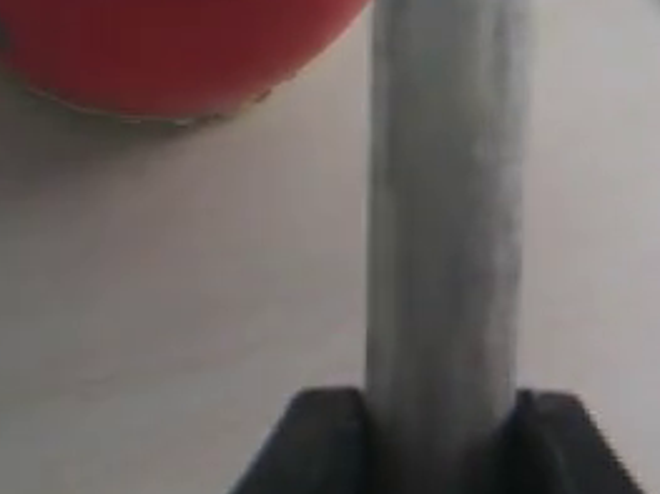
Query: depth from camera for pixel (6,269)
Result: 13.2 in
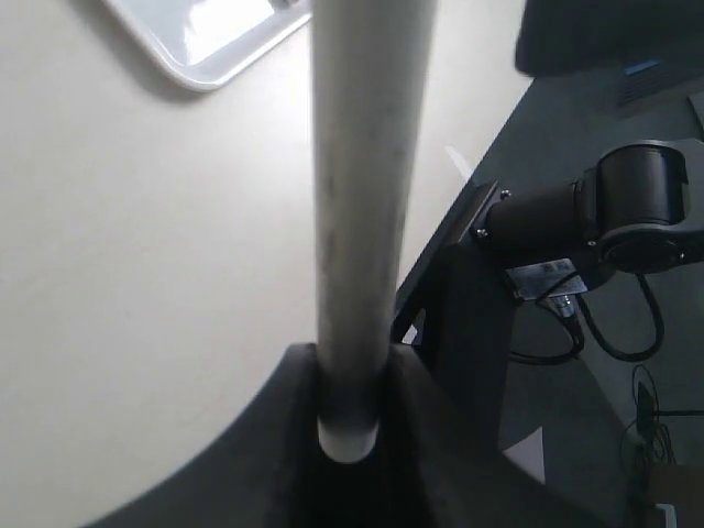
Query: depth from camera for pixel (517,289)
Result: 20.1 in
